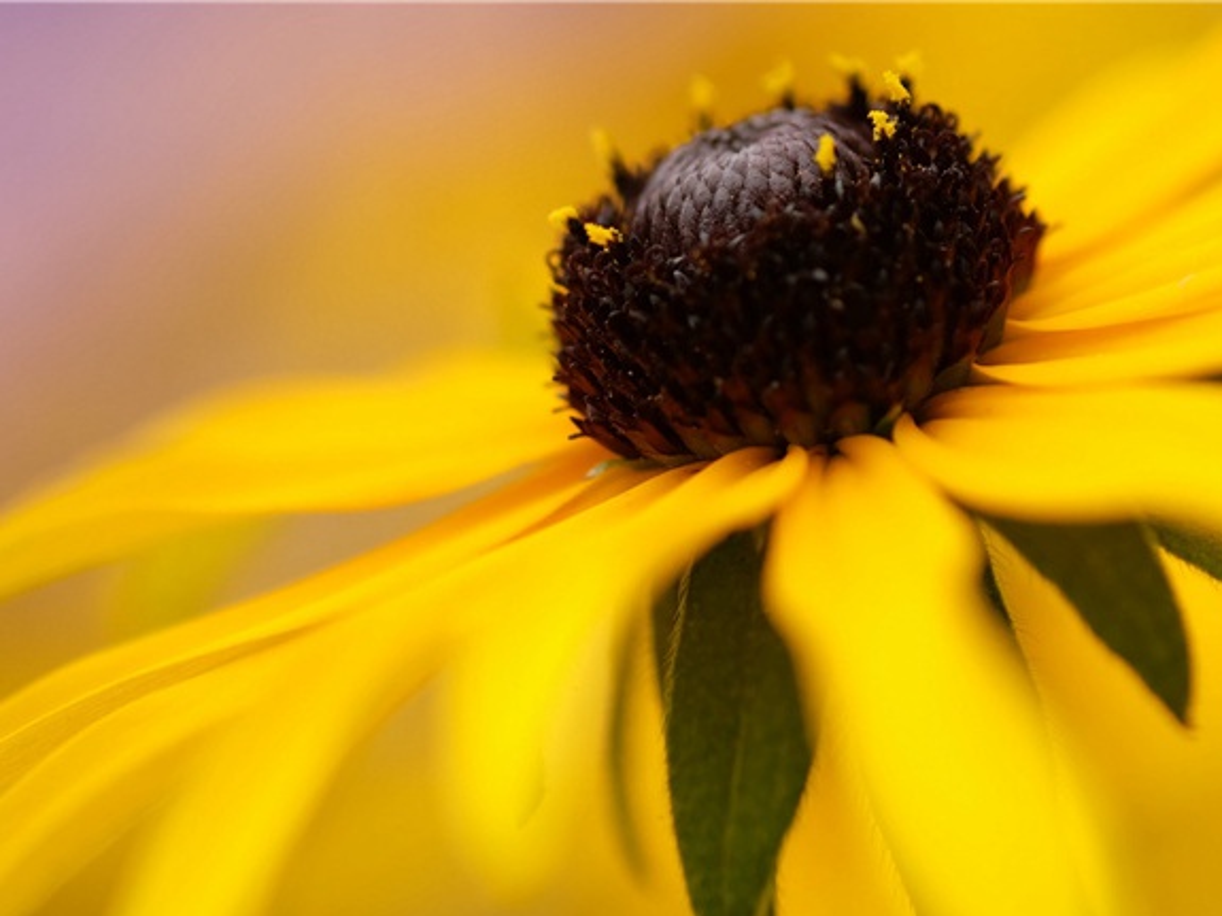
Prompt: Compute the depth of the green leaf at [732, 744] in camera coordinates. Tell me briefly.
Response: Somewhere near 97 mm.

Prompt: Determine the distance from the green leaf at [732, 744] to the spot at [547, 445]. Tell me briefly.
Response: 28 mm

Prompt: Report the depth value at the flower disc florets at [787, 281]. Tell me briefly.
Response: Maybe 110 mm.

Prompt: Does the gap between the lens and the spot at [217, 868] exceed 120 mm?
Response: no

